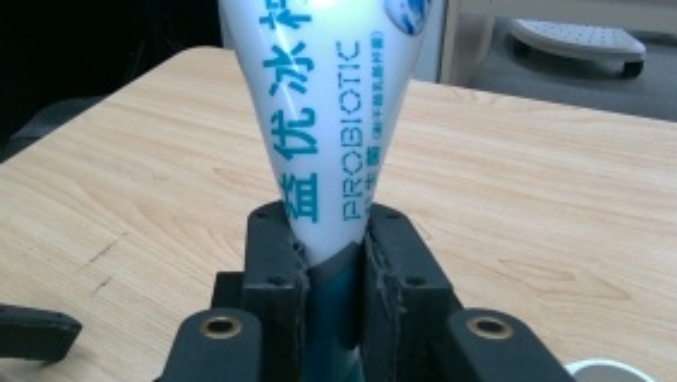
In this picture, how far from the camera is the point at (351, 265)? About 9.3 cm.
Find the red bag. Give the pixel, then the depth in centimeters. I'd need a view that shows the red bag, and this one doesn't.
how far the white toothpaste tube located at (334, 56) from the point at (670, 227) About 29.6 cm.
